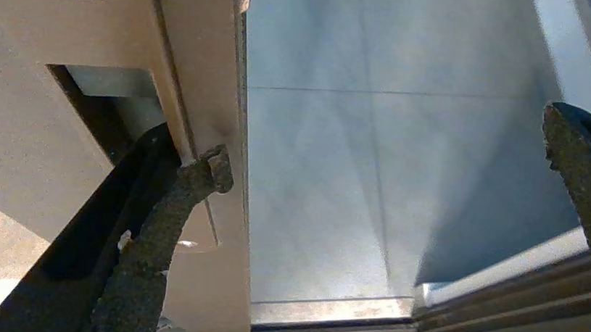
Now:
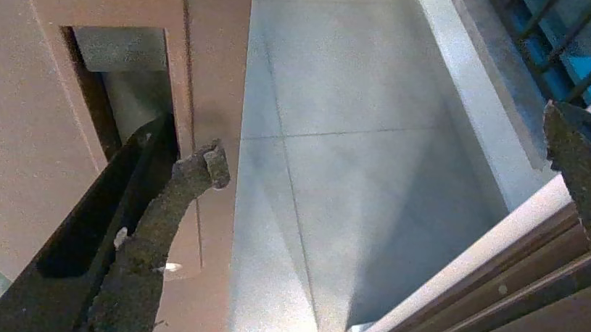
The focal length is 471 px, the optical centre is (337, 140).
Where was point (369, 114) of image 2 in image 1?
[457, 78]
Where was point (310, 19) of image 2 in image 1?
out of view
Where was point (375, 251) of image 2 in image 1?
[450, 215]
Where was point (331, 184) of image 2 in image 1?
[412, 144]
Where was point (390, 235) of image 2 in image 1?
[466, 201]
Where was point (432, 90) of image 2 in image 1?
[524, 58]
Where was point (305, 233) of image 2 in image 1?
[384, 189]
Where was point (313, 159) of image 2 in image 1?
[397, 118]
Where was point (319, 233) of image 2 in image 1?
[397, 190]
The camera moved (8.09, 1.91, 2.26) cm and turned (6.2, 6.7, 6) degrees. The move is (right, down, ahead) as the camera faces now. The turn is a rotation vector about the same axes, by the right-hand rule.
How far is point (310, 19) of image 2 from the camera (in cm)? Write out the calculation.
Match in image 1: out of view, so can't triangulate
Estimated depth ~ 156.9 cm
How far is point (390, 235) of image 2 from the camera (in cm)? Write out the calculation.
Match in image 1: (466, 201)
Lens distortion: small
Without the rotation = (466, 201) rotated by (-6.2, -6.7, -6) degrees = (418, 240)
Disparity in x = 418 - 390 = 28 px
Pixels from centre = 418 - 337 = 81 px
Depth = (focal length * move right - pixels from centre * move ahead) / disparity = (471 * 8.09 - 81 * 2.26) / 28 = (3810.39 - 183.06) / 28 = 3627.33 / 28 = 129.5 cm
